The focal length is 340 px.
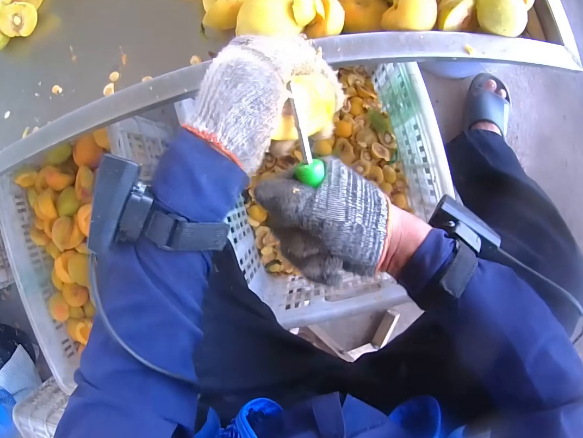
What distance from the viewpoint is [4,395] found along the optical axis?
56.3cm

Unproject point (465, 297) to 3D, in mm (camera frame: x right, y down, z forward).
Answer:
(144, 60, 243)

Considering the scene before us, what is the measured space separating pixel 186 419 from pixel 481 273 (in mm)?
286

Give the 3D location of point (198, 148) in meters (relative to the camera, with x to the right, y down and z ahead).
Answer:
(-0.059, -0.047, 0.210)

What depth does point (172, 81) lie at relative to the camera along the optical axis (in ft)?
0.920

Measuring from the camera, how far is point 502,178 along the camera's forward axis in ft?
1.436

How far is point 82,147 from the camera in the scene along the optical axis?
543 mm

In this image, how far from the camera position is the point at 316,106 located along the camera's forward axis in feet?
0.787

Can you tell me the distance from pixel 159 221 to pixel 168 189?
0.026 metres

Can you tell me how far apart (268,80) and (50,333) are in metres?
0.706

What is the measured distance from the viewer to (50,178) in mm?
528

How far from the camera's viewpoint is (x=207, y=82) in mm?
203

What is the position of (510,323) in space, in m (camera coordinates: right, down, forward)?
(0.182, 0.078, 0.222)

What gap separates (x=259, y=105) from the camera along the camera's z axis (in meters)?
0.198

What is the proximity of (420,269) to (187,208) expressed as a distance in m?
0.186

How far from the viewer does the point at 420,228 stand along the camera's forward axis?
0.263m
